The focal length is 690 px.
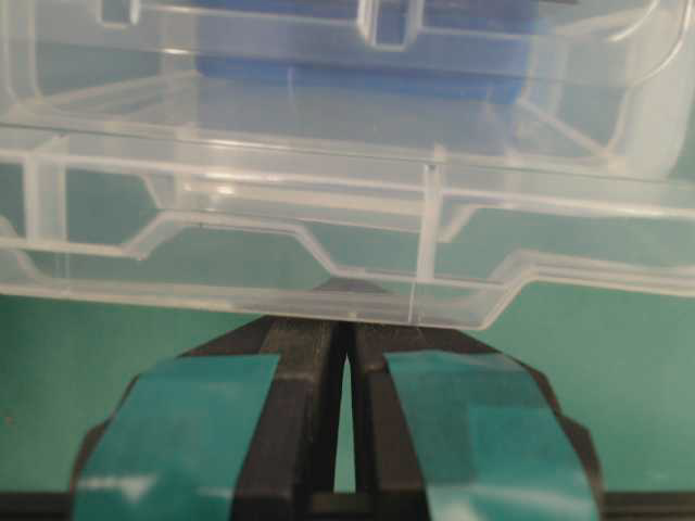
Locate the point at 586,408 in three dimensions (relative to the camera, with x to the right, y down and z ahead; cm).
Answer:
(13.4, 8.1, 36.6)

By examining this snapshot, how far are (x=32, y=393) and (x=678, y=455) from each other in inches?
14.15

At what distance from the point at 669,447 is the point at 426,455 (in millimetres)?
351

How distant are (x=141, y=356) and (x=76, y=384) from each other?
0.044 metres

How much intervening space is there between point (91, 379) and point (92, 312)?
41 mm

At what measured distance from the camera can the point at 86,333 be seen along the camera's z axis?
1.253 ft

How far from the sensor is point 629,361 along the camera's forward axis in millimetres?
357

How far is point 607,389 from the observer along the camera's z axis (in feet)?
1.187

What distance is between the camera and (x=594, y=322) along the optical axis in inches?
13.94

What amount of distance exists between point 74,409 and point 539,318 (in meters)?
0.264

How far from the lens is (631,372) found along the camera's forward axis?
35.8cm

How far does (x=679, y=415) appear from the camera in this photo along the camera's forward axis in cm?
36.1

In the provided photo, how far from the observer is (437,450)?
0.071 metres

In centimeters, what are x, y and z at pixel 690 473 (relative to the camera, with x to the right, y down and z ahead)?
(19.2, 11.8, 37.1)

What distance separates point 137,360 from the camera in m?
0.384

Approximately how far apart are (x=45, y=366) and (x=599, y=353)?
30.3 centimetres

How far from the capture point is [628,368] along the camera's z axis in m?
0.358

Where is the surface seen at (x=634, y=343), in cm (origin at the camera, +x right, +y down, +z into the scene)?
(15.4, 4.5, 35.4)
